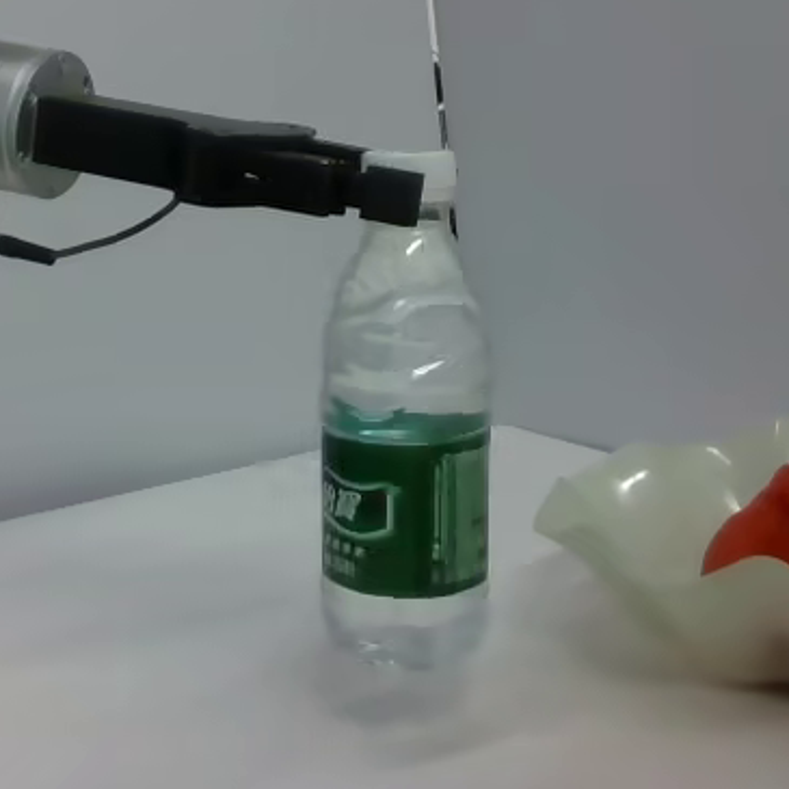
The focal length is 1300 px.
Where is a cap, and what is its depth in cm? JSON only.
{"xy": [435, 167], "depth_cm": 45.2}
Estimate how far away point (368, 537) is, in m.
0.457
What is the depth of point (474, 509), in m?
0.460
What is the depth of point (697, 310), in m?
0.733
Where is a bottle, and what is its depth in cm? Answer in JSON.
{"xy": [407, 390], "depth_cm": 44.8}
